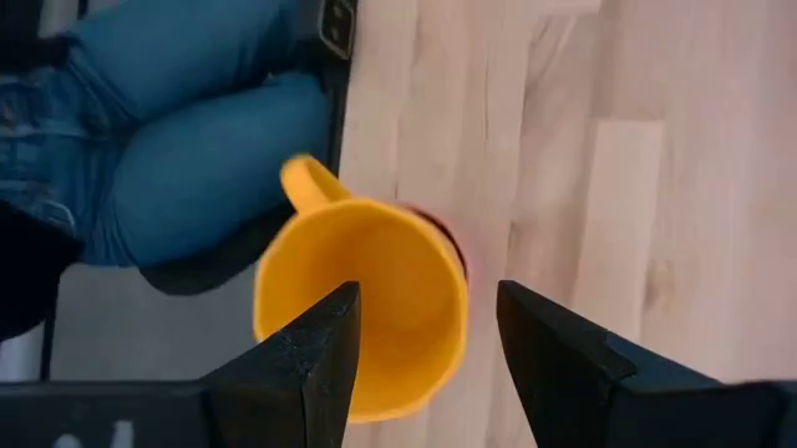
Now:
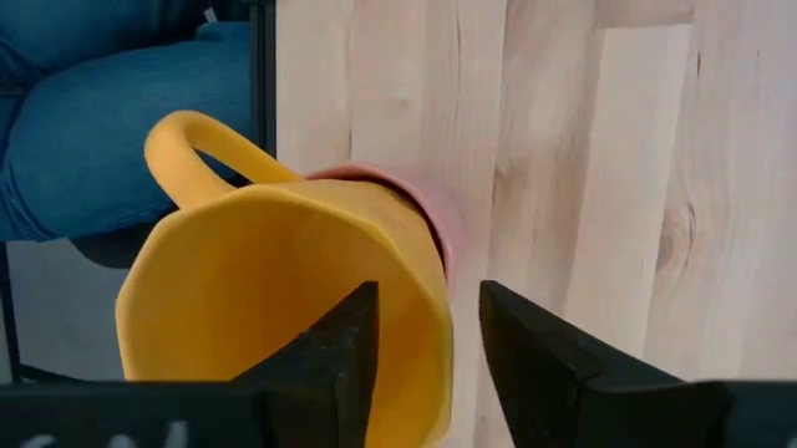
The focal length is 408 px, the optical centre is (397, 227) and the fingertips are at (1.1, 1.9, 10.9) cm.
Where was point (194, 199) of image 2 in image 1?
[311, 207]
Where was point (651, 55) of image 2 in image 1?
[634, 142]
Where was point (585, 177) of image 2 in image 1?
[583, 233]
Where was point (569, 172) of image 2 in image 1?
[570, 228]
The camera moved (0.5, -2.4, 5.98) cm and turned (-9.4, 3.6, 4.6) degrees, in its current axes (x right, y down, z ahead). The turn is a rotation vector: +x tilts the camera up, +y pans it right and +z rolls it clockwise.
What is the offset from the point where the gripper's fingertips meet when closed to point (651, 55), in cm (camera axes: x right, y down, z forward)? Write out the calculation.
Same point in image 1: (634, 142)
Lens distortion: small
With the camera's turn undone = (634, 142) rotated by (9.4, -3.6, -4.6) degrees = (602, 55)
Shift in x = 602 − 651 = -49 px
Pixels from centre = 602 − 397 = 205 px
Depth = (focal length × move right − pixels from centre × move ahead) / shift = (408 × 0.5 − 205 × 5.98) / (-49) = (204 − 1225.9) / (-49) = -1021.9 / (-49) = 20.9 cm
Right of the camera ≈ 13.2 cm
Down from the camera ≈ -9.0 cm
Offset = (right, down, depth) − fingertips = (13.2, -9.0, 20.9) − (1.1, 1.9, 10.9) = (12.1, -10.9, 10.0) cm
Between the fingers? no
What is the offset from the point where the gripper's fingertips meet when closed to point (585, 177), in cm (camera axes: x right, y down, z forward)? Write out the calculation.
Same point in image 1: (583, 233)
Lens distortion: small
With the camera's turn undone = (583, 233) rotated by (9.4, -3.6, -4.6) degrees = (552, 153)
Shift in x = 552 − 585 = -33 px
Pixels from centre = 552 − 397 = 155 px
Depth = (focal length × move right − pixels from centre × move ahead) / shift = (408 × 0.5 − 155 × 5.98) / (-33) = (204 − 926.9) / (-33) = -722.9 / (-33) = 21.9 cm
Right of the camera = (x − centre x) × depth / focal length = (585 − 397) × 21.9 / 408 = 10.1 cm
Down from the camera = (y − centre y) × depth / focal length = (177 − 227) × 21.9 / 408 = -2.7 cm
Offset = (right, down, depth) − fingertips = (10.1, -2.7, 21.9) − (1.1, 1.9, 10.9) = (9.0, -4.6, 11.0) cm
Between the fingers? no
